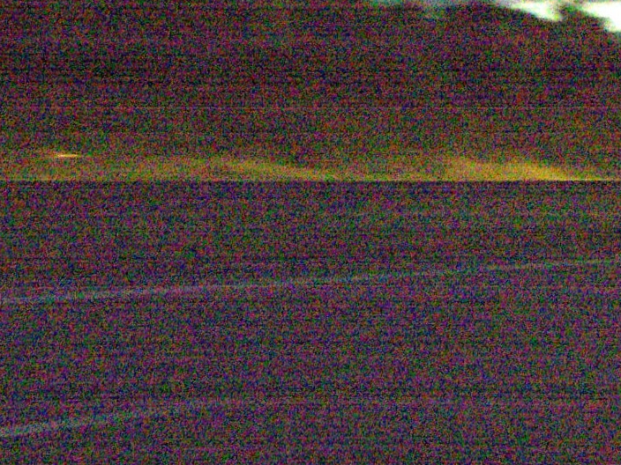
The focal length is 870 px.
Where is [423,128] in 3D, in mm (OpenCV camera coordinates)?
(5276, -4670, 40005)

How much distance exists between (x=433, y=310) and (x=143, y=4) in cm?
3125

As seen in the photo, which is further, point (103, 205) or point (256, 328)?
point (103, 205)

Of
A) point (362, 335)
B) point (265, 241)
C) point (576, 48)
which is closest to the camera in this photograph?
point (362, 335)

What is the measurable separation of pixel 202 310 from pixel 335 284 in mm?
1911

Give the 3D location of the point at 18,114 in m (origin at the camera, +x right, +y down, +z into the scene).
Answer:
(-10.55, -4.15, 31.58)

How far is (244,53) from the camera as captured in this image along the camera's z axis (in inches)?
1468

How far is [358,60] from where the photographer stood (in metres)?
39.4

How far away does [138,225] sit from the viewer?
10.2m

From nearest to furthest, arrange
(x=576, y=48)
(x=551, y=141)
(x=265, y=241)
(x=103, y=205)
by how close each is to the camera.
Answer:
1. (x=103, y=205)
2. (x=265, y=241)
3. (x=551, y=141)
4. (x=576, y=48)

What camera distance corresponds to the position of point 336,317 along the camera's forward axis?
24.8 ft

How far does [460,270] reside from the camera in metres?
10.4

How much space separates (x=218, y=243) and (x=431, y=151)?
27.9 meters

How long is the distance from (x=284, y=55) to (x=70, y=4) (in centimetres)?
931

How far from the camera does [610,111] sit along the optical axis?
4848 centimetres

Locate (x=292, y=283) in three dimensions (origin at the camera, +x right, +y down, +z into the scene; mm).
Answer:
(-190, 508, 9297)

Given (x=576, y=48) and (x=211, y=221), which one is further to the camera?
(x=576, y=48)

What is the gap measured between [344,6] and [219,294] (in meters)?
34.4

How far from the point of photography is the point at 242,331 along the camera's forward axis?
22.9 feet

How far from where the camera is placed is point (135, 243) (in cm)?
1015

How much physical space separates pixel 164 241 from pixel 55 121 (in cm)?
2319

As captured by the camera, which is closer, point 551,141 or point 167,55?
point 167,55

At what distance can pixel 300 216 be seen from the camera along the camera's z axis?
1126cm
